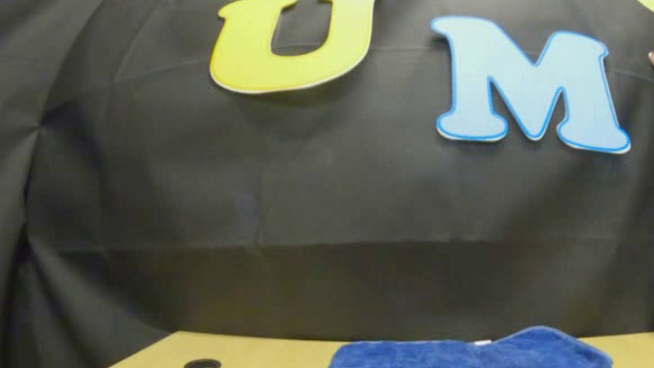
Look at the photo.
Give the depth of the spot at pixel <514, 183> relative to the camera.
56.3 centimetres

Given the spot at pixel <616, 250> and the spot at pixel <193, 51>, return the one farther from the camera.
the spot at pixel <193, 51>

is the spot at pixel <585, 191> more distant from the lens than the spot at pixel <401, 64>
nope

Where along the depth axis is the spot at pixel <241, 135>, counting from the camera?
64.8 centimetres

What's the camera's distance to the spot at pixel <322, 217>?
60.0 centimetres

